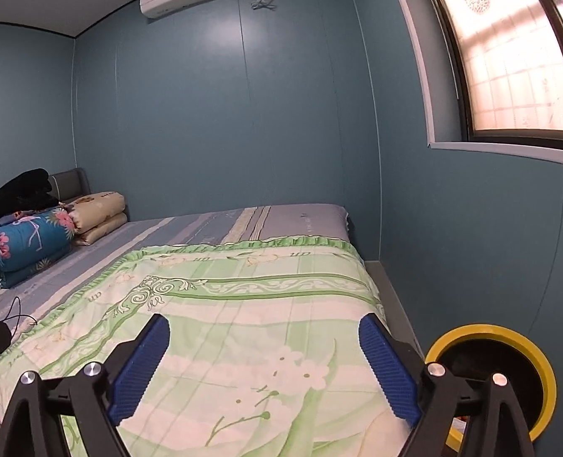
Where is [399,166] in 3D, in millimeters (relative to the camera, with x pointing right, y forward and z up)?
(638, 1263, 339)

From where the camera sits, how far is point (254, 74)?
157.6 centimetres

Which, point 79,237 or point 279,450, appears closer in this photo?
point 279,450

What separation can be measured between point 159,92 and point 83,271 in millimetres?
1470

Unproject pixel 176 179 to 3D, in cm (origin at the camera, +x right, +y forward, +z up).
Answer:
(-81.3, 187.4, 39.5)

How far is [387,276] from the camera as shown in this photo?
1.590 meters

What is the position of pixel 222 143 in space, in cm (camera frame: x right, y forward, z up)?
(-41.5, 175.4, 61.9)

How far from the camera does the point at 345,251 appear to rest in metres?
0.831

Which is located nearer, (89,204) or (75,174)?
(89,204)

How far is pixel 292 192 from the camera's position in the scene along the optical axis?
179.8 cm

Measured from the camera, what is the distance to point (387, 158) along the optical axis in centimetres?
146.5

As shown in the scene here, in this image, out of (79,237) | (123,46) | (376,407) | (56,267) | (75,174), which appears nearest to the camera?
(376,407)

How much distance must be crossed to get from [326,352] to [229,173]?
5.288 ft

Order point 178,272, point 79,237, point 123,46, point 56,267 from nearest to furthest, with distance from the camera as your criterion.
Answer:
point 178,272, point 56,267, point 79,237, point 123,46

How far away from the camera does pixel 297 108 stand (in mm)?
1617

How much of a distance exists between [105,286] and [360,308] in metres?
0.817

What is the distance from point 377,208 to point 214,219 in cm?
112.8

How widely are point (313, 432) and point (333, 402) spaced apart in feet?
0.190

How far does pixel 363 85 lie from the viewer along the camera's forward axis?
1.501 m

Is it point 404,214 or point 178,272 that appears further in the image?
point 404,214

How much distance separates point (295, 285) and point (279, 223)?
744 mm

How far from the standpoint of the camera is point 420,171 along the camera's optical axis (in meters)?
0.977

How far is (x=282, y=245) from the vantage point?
0.917 meters
